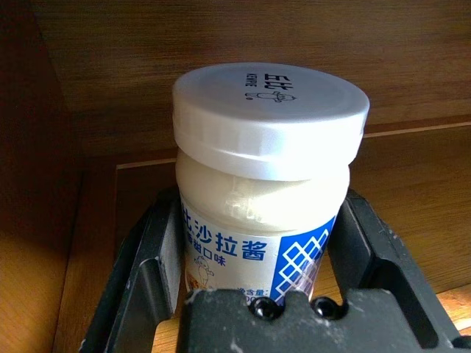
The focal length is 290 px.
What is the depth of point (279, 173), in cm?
6.1
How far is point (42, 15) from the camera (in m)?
0.171
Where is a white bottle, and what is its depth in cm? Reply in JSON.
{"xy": [268, 134], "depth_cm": 5.7}
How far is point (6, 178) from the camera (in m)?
0.098
